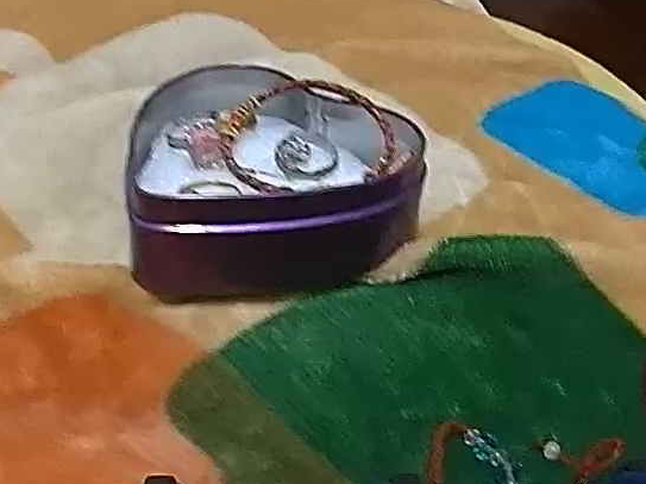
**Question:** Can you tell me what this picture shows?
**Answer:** It shows an open, heart-shaped purple tin holding some jewellery, resting on a colourful patterned cloth.

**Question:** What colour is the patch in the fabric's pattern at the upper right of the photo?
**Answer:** Bright blue

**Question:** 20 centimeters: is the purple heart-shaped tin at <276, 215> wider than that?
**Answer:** no

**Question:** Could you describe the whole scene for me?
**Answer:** An open purple heart-shaped tin sits on a tan cloth printed with large patches of cream, orange, green and blue. Inside the tin are a braided-looking bracelet and a few other small trinkets on a white lining. More cord-like pieces with beads lie on the cloth near the bottom right, and a dark area shows in the top right corner.

